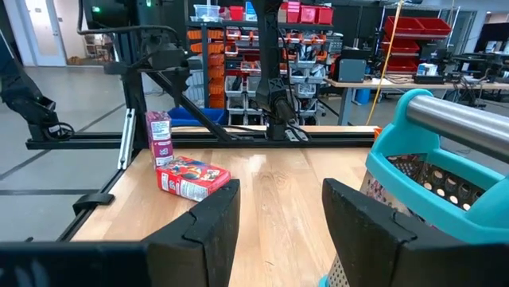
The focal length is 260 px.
Question: Please estimate the fingertips' distance from the red snack box at (192, 178). No need to be exact.
Answer: ~39 centimeters

